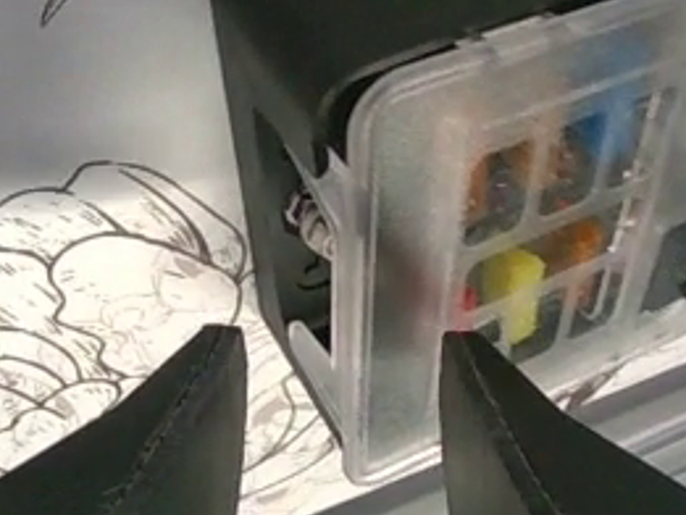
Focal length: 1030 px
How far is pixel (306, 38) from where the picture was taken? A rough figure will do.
approximately 13 cm
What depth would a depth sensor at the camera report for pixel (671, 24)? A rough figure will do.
approximately 13 cm
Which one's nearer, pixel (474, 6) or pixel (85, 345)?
pixel (474, 6)
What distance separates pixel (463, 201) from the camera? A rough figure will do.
approximately 14 cm
